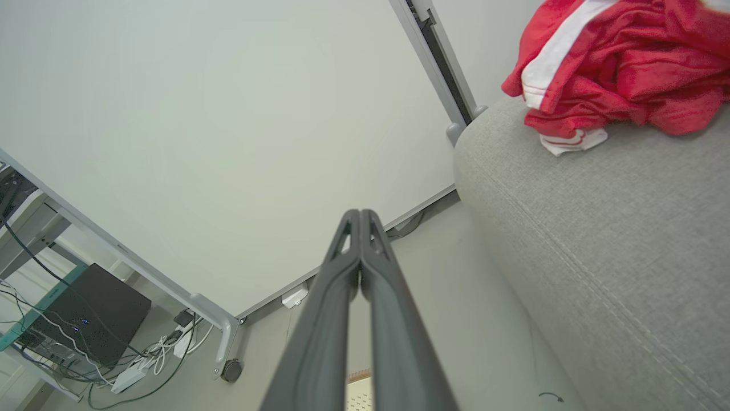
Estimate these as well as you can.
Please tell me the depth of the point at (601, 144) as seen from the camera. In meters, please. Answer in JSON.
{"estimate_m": 0.25}

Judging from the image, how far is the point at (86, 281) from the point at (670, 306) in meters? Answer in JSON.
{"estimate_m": 2.43}

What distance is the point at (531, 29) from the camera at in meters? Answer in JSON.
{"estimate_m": 0.26}

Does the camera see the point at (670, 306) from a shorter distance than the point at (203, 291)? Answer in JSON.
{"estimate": true}

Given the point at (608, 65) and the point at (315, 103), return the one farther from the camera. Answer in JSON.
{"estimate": "point at (315, 103)"}

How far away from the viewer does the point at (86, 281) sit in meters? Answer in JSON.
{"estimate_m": 1.65}

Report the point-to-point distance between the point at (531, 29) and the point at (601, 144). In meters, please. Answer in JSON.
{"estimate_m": 0.13}

